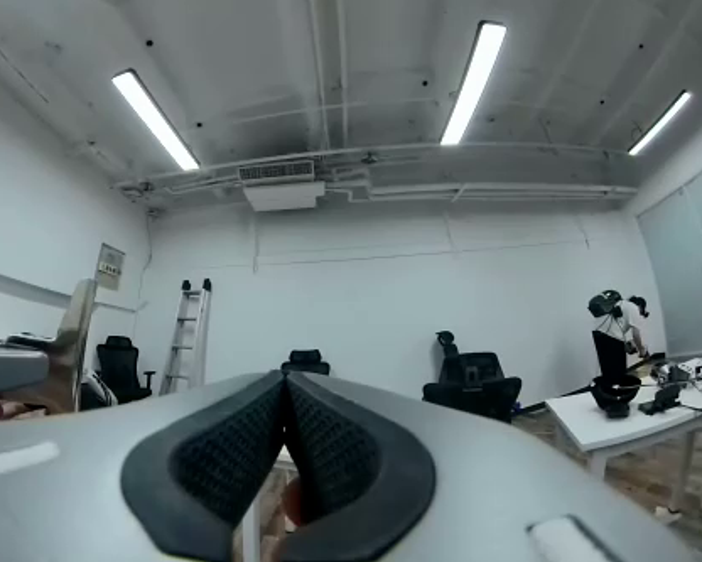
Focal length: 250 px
<question>What's the depth of the point at column 178, row 48 in this frame?</question>
<answer>It's about 4.19 m away.</answer>
<question>Compare the depth of the point at column 176, row 281 and the point at column 194, row 151. Which is farther?</question>
<answer>It would be the point at column 176, row 281.</answer>
<question>what depth is the point at column 240, row 324 at</question>
<answer>9.81 m from the camera.</answer>
